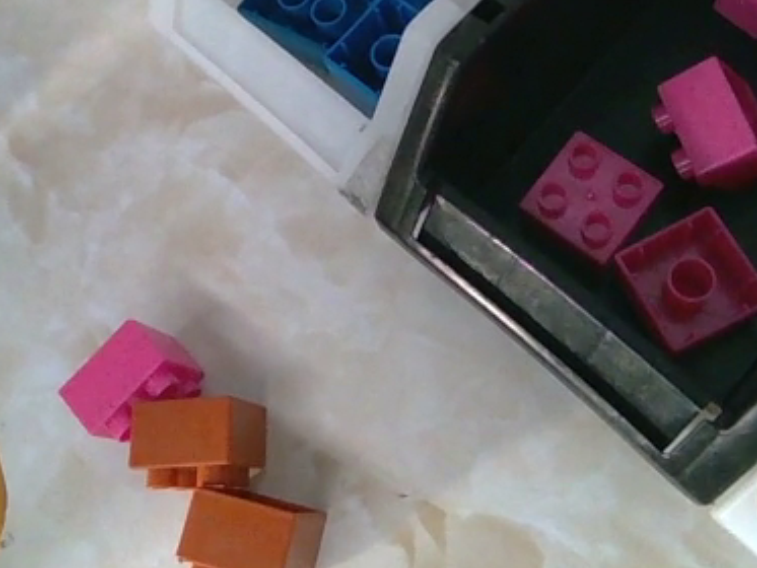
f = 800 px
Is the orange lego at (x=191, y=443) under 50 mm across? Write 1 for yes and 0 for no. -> 1
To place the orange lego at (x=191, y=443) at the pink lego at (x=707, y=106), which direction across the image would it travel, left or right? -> Right.
